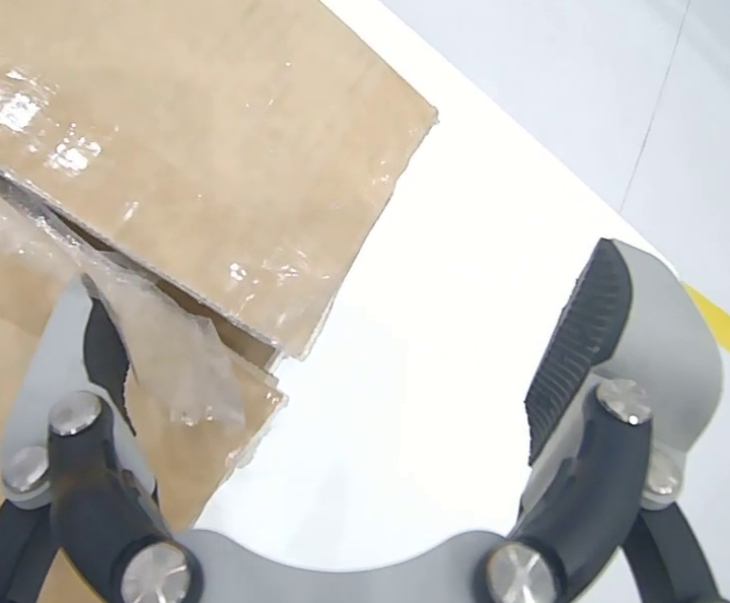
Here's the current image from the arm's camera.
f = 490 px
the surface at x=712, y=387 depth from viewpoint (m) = 0.078
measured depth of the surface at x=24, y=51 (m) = 0.131
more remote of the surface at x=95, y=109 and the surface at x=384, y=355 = surface at x=384, y=355
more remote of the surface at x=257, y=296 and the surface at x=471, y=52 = surface at x=471, y=52
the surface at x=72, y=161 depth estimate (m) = 0.138
